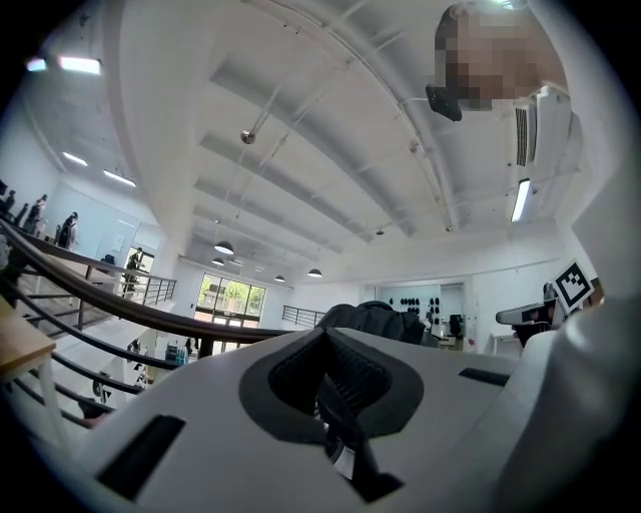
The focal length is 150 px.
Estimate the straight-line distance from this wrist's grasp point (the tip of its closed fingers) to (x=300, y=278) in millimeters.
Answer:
7697

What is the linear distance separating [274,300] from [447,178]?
767.6 cm

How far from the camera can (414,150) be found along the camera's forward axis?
178.7 centimetres

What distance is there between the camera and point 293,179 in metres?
3.200

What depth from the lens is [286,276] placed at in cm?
761.1

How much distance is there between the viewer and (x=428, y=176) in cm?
221.1

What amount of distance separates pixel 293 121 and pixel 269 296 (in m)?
6.905

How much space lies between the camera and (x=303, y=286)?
7.491 m

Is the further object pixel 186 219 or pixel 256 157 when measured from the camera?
pixel 186 219

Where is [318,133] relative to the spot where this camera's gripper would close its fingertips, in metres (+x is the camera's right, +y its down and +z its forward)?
(-0.054, -2.023, 1.950)

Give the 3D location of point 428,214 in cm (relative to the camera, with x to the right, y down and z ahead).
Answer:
(272.9, -104.5, 336.0)

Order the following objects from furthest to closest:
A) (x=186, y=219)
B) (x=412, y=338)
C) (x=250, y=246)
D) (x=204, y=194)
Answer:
(x=250, y=246) → (x=186, y=219) → (x=204, y=194) → (x=412, y=338)

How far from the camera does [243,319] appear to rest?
21.843 feet

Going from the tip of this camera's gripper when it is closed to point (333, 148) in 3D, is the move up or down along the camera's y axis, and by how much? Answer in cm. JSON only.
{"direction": "up", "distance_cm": 189.1}

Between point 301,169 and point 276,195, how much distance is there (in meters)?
1.165

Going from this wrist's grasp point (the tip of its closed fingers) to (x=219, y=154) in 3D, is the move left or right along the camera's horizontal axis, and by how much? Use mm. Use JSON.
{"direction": "left", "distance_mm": 2029}

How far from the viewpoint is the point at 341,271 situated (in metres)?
6.097

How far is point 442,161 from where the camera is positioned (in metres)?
1.795

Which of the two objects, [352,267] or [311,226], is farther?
[352,267]

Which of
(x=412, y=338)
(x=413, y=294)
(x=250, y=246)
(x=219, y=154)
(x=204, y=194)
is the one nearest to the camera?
(x=412, y=338)

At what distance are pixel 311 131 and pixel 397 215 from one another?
115.08 inches

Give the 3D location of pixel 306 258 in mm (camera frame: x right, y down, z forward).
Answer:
(-654, 110, 6616)

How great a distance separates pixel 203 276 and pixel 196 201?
3.740 m

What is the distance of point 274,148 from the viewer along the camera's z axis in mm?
2416

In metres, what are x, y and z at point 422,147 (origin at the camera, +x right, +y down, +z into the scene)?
(1.388, -1.494, 1.605)

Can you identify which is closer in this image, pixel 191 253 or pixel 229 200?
pixel 229 200

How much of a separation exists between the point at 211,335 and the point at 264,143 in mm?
3038
